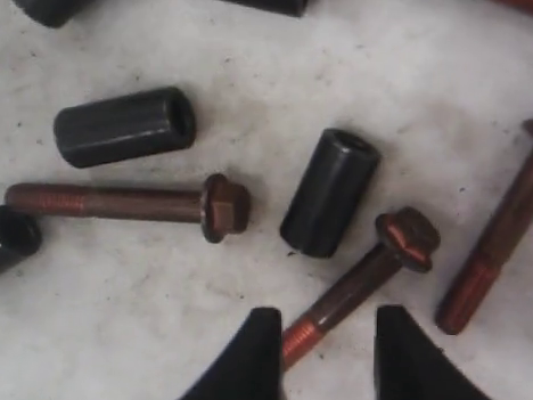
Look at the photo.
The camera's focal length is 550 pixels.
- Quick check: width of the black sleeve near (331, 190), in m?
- 0.017 meters
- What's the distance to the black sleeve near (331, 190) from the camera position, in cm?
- 15.0 centimeters
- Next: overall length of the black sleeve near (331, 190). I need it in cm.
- 3.7 centimeters
